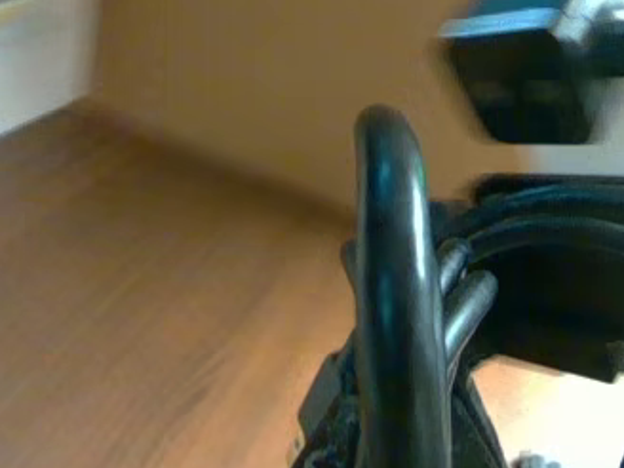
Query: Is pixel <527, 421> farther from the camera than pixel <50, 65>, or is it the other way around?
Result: Pixel <50, 65>.
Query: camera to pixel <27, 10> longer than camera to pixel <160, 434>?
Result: Yes.
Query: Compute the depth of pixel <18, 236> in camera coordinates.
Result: 733 mm.
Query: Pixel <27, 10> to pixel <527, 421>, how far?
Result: 793 mm.
